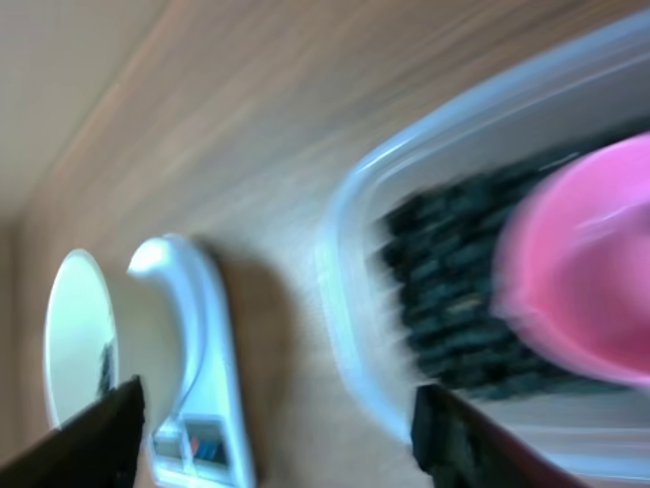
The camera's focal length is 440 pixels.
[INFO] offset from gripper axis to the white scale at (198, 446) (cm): 7.4 left and 23.7 down
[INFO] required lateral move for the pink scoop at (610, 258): right
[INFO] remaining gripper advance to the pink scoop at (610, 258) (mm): 62
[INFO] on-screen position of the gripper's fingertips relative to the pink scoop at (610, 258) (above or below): below
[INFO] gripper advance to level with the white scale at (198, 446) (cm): 19.1
